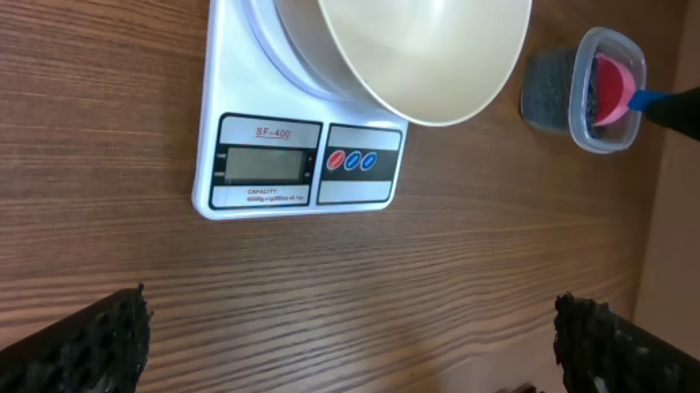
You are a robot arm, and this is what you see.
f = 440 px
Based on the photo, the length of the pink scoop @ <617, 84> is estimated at 57 mm.
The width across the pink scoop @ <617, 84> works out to 35 mm.
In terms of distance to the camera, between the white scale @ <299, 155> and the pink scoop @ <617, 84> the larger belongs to the pink scoop.
